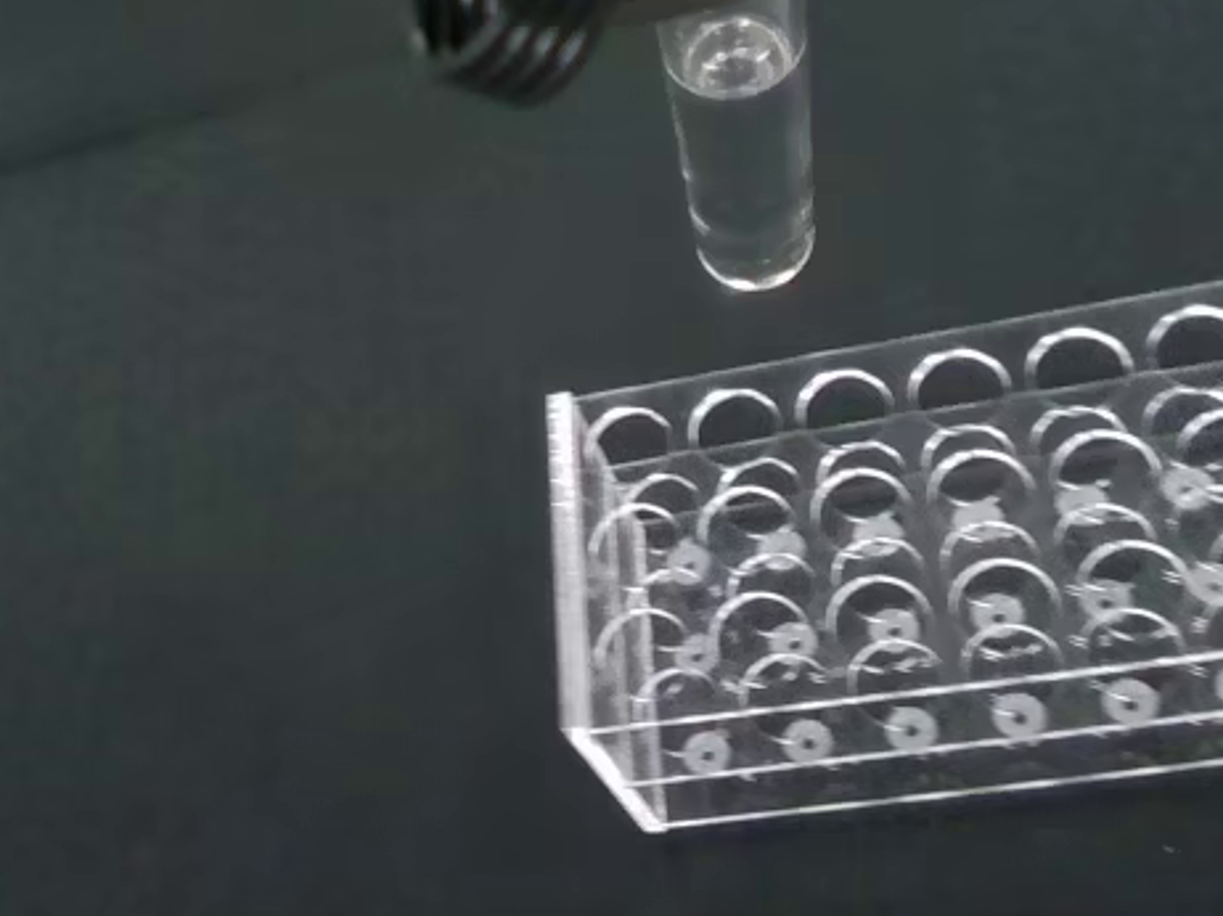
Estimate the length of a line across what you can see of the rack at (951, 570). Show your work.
Physical size ~ 11.7 cm
Edges: (914, 338), (968, 793)
Size in pixels = sqrt((968 - 914)**2 + (793 - 338)**2) = 458 px
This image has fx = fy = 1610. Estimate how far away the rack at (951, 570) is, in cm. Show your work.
Depth = focal length * physical size / size in pixels = 1610 * 11.7 / 458 = 41.1 cm
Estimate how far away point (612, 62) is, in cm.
51.7
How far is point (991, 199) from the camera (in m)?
0.447
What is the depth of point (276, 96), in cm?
55.6
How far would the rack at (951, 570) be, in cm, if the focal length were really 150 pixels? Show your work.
Depth = focal length * physical size / size in pixels = 150 * 11.7 / 458 = 3.8 cm
